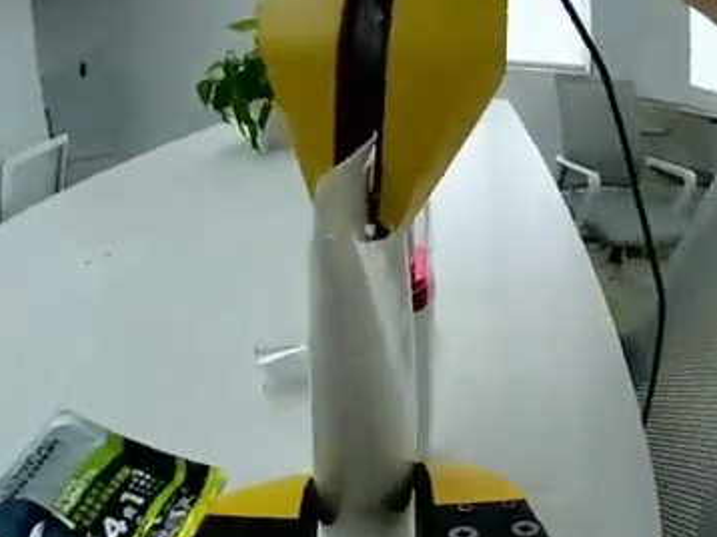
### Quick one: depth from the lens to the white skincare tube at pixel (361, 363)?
3.1in

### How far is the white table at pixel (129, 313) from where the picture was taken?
14.8in

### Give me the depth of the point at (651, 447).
7.8in

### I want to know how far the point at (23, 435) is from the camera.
8.9in

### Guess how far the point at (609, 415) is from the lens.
8.9in

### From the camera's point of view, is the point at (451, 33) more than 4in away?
no

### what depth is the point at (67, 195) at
35.1in

